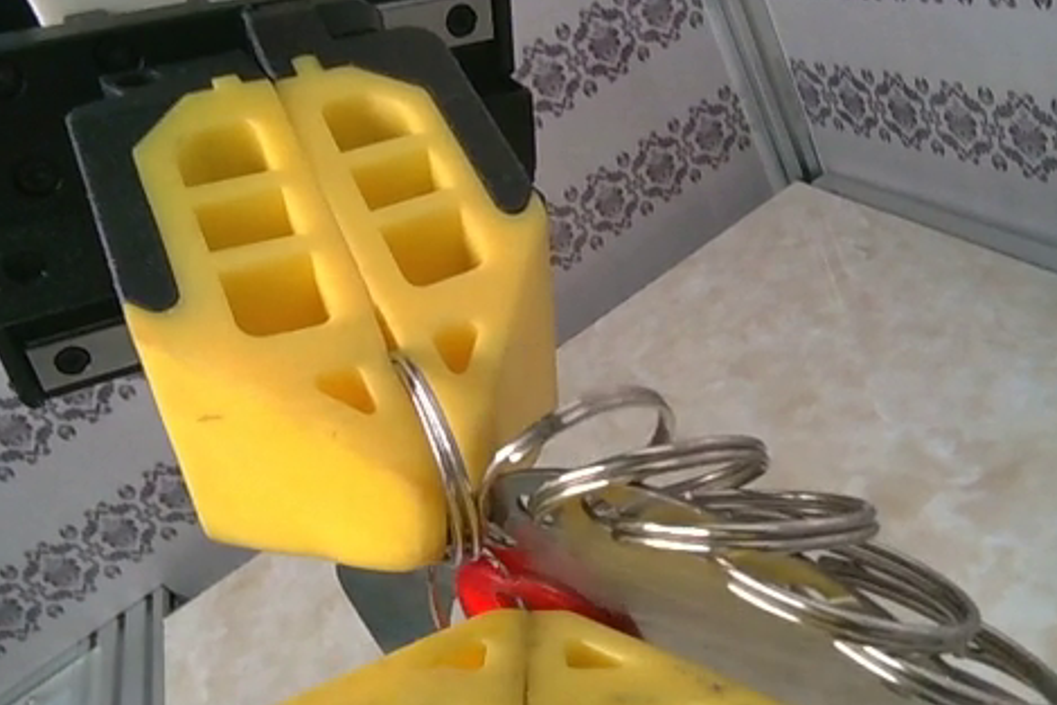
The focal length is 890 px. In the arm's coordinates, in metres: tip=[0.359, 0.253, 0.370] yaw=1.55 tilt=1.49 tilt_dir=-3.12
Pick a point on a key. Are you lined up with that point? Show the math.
Key: at (505, 579)
Spot straight below the gripper: below the picture
Gap right in the picture: about -0.001 m
Gap up in the picture: about 0.008 m
Picture right, in the arm's axes = (cos(yaw), sin(yaw)) = (cos(1.55), sin(1.55)) = (0.021, 1.000)
Picture up, in the arm's axes = (-sin(yaw), cos(yaw)) = (-1.000, 0.021)
Move = gap right * picture right + gap up * picture up = -0.001 * (0.021, 1.000) + 0.008 * (-1.000, 0.021) = (-0.008, -0.001) m
Target = tip + move = (0.359, 0.253) + (-0.008, -0.001) = (0.351, 0.252) m
Length of the move = sqrt((-0.008)^2 + (-0.001)^2) = 0.008 m
Lined up (within 0.02 m)? 0.008 < 0.02, so yes
